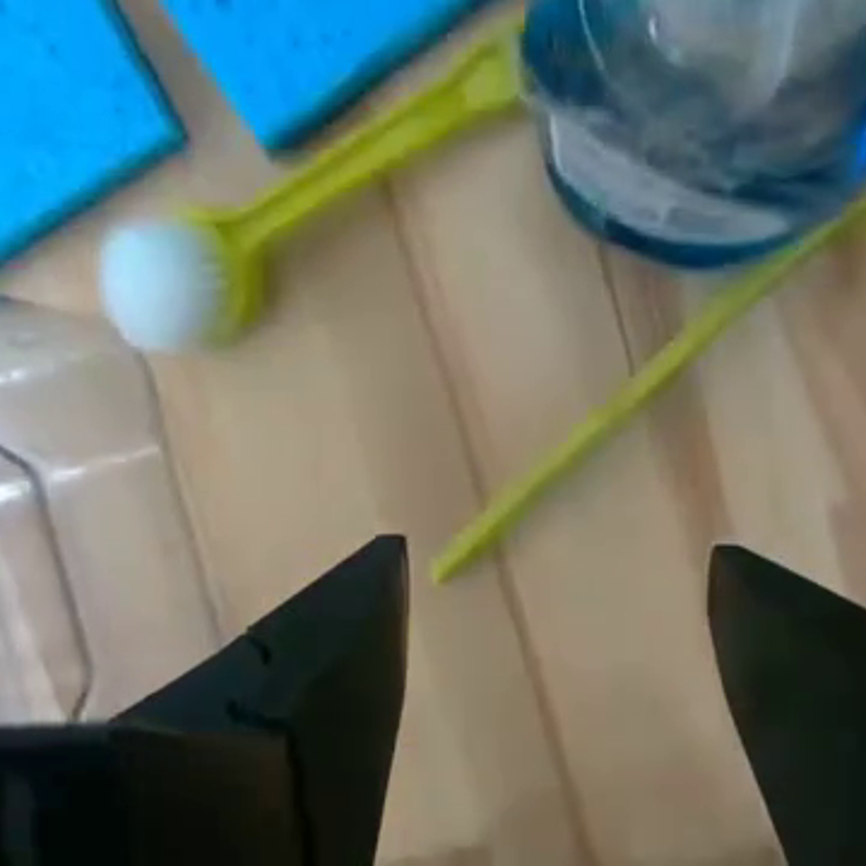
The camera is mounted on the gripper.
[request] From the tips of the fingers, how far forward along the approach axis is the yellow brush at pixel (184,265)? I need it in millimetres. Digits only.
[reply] 131
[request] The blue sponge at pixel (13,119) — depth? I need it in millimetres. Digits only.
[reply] 228
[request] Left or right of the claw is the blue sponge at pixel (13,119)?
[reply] left
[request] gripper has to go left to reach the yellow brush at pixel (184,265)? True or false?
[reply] true
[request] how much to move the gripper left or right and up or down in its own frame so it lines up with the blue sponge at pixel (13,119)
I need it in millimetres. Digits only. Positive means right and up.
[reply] -154, 67
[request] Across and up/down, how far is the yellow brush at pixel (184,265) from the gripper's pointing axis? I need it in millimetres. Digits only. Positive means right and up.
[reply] -101, 26
